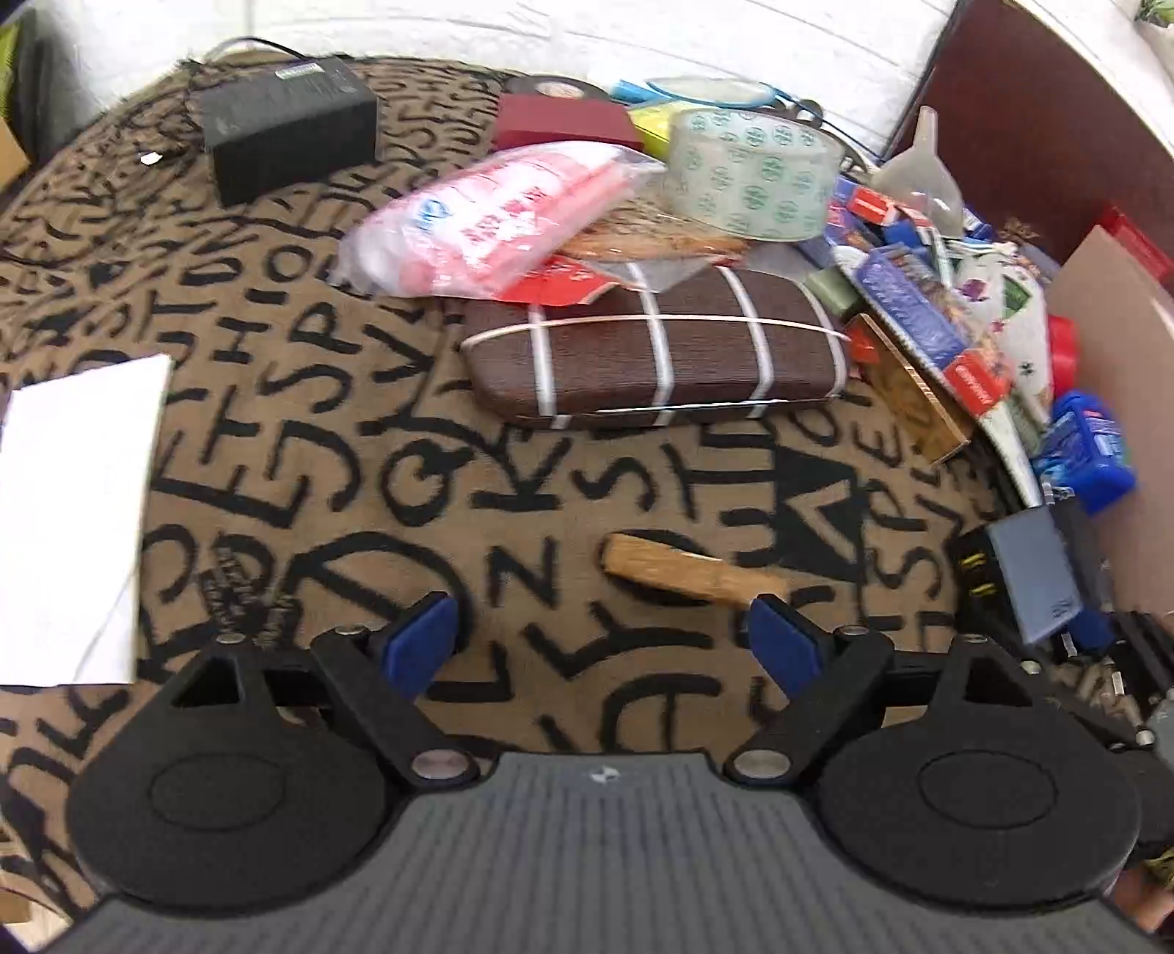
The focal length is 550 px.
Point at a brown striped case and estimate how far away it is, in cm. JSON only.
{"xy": [735, 343], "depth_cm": 16.4}
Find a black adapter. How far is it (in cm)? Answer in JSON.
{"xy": [291, 124], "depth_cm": 18.0}
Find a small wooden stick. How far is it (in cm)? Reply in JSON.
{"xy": [642, 561], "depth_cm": 14.8}
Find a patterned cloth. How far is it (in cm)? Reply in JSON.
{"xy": [332, 475], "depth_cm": 14.5}
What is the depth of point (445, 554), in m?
0.141
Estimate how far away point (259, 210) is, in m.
0.194
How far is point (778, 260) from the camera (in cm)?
20.9
